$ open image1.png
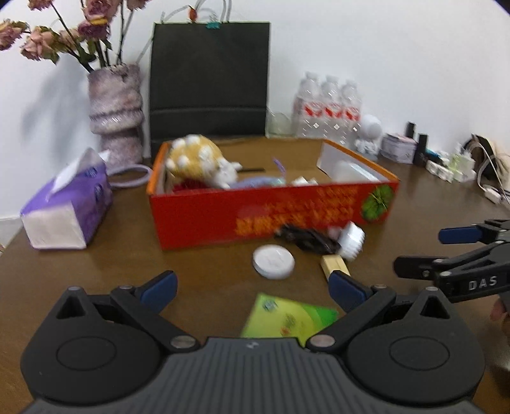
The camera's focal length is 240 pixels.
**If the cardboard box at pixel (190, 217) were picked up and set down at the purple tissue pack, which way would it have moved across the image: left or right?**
left

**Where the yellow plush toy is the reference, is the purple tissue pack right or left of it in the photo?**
left

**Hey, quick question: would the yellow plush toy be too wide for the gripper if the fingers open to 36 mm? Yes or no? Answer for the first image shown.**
Yes

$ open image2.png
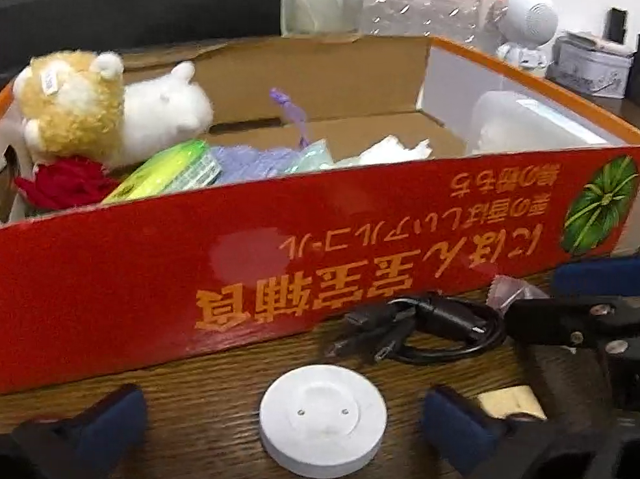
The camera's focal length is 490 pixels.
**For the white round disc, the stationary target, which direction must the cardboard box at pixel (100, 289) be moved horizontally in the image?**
right

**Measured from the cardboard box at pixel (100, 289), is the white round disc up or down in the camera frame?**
down

